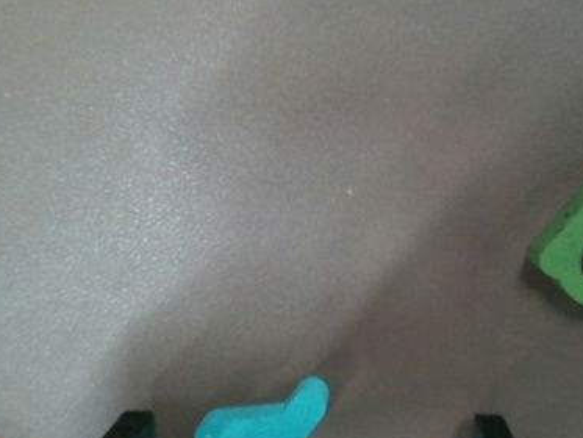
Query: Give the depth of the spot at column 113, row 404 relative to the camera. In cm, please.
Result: 15.9 centimeters
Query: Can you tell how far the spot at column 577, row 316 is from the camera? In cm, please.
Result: 14.2 centimeters
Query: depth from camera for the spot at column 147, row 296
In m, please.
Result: 0.154 meters
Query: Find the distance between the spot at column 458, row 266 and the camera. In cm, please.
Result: 14.4 centimeters
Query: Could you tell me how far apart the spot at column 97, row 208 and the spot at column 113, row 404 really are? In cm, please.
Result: 5.0 centimeters
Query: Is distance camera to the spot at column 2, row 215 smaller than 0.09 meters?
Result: no
